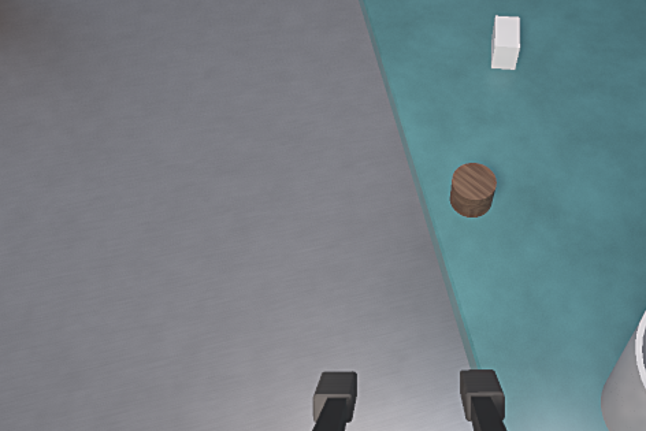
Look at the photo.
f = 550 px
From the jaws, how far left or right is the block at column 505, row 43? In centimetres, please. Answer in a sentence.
The side-to-side move that centers the gripper on the block at column 505, row 43 is 8.9 centimetres to the right.
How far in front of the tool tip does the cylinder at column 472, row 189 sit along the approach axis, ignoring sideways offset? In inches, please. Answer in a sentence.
The forward offset of the cylinder at column 472, row 189 from the gripper's fingertips along the tool axis is 9.9 inches.
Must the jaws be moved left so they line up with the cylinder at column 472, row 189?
no
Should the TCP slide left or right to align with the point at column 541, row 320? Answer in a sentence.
Relative to the end effector, the point at column 541, row 320 falls on the right.
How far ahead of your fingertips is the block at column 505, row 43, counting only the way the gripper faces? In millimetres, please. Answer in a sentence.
Along where the gripper points, the separation between its tips and the block at column 505, row 43 is 342 millimetres.
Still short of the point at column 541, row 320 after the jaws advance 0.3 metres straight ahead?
no
